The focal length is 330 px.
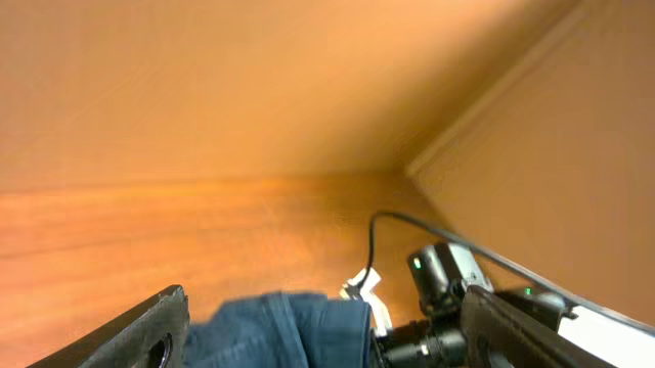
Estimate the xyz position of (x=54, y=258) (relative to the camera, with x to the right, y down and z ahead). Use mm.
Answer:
(-321, 87, 385)

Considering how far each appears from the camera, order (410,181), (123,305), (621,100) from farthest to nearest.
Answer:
(410,181)
(621,100)
(123,305)

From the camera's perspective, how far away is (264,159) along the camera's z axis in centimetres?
60.8

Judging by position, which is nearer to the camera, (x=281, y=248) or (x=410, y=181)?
(x=281, y=248)

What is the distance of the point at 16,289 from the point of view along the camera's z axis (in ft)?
1.146

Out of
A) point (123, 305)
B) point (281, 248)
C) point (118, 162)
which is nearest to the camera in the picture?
point (123, 305)

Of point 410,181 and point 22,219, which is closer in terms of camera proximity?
point 22,219

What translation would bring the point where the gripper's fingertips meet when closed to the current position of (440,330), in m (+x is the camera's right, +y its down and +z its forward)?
(0.117, 0.119, 0.248)

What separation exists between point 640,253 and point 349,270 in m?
0.516

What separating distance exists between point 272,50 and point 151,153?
225mm

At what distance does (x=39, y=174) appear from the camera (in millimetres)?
408

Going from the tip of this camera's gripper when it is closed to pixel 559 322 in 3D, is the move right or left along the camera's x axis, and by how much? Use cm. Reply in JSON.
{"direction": "right", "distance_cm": 18.0}

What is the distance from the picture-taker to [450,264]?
35.9 cm

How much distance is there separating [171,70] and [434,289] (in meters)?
0.390

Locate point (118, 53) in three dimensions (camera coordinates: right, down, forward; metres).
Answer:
(-0.220, -0.137, 0.343)

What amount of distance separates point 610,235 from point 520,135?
0.252 metres

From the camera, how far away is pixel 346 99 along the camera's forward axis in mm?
585

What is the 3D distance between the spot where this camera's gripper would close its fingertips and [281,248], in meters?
0.466

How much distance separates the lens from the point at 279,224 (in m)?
0.585

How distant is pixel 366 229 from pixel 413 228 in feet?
0.472

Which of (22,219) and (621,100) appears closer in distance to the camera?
(22,219)

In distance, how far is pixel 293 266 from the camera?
53.6cm

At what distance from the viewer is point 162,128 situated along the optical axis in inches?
17.49

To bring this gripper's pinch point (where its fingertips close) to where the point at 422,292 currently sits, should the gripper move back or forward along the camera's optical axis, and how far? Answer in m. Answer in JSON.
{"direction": "forward", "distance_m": 0.276}

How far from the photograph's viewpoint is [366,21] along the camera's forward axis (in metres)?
0.470

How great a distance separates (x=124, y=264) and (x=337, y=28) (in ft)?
1.369

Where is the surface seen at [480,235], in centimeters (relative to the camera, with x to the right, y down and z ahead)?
(36.4, 12.3, 79.3)
